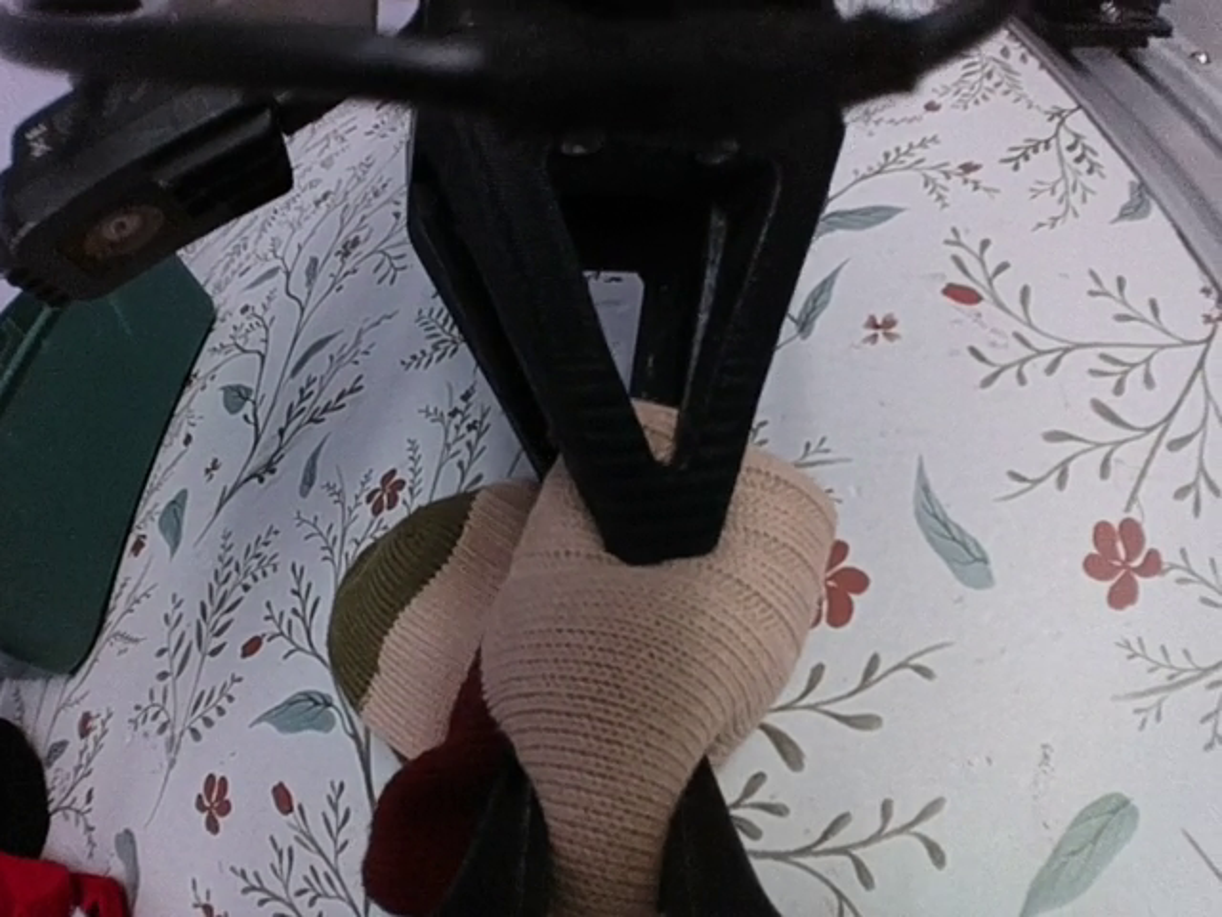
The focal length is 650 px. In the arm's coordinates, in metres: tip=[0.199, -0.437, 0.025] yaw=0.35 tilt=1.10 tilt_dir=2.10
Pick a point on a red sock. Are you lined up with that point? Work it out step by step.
Red sock: at (430, 807)
Spot straight below the gripper: (607, 778)
Offset right in the picture ≈ -0.026 m
Offset up in the picture ≈ -0.007 m
Picture right, in the arm's axes = (cos(yaw), sin(yaw)) = (cos(0.35), sin(0.35)) = (0.939, 0.343)
Picture up, in the arm's axes = (-sin(yaw), cos(yaw)) = (-0.343, 0.939)
Move = offset right · picture right + offset up · picture up = -0.026 · (0.939, 0.343) + (-0.007) · (-0.343, 0.939) = (-0.022, -0.015) m
New position = tip + move = (0.199, -0.437) + (-0.022, -0.015) = (0.177, -0.452) m
Distance to move = √((-0.022)² + (-0.015)²) = 0.027 m
Lined up (within 0.02 m)? 0.027 ≥ 0.02, so no
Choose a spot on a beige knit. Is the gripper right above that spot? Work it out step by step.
Beige knit: at (621, 667)
Spot straight below the gripper: (607, 778)
Offset right in the picture ≈ 0.009 m
Offset up in the picture ≈ 0.011 m
Picture right, in the arm's axes = (cos(yaw), sin(yaw)) = (cos(0.35), sin(0.35)) = (0.939, 0.343)
Picture up, in the arm's axes = (-sin(yaw), cos(yaw)) = (-0.343, 0.939)
Move = offset right · picture right + offset up · picture up = 0.009 · (0.939, 0.343) + 0.011 · (-0.343, 0.939) = (0.005, 0.013) m
New position = tip + move = (0.199, -0.437) + (0.005, 0.013) = (0.204, -0.424) m
Distance to move = √(0.005² + 0.013²) = 0.014 m
Lined up (within 0.02 m)? 0.014 < 0.02, so yes
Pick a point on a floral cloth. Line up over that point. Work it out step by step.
Floral cloth: at (990, 740)
Spot straight below the gripper: (607, 778)
Offset right in the picture ≈ 0.064 m
Offset up in the picture ≈ 0.000 m
Picture right, in the arm's axes = (cos(yaw), sin(yaw)) = (cos(0.35), sin(0.35)) = (0.939, 0.343)
Picture up, in the arm's axes = (-sin(yaw), cos(yaw)) = (-0.343, 0.939)
Move = offset right · picture right + offset up · picture up = 0.064 · (0.939, 0.343) + 0.000 · (-0.343, 0.939) = (0.060, 0.022) m
New position = tip + move = (0.199, -0.437) + (0.060, 0.022) = (0.259, -0.415) m
Distance to move = √(0.060² + 0.022²) = 0.064 m
Lined up to begin with (within 0.02 m)? 0.064 ≥ 0.02, so no
